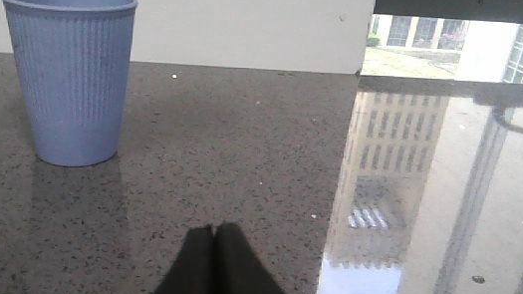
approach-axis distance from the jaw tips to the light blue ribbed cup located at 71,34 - 19 cm.
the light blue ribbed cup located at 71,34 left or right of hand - Left.
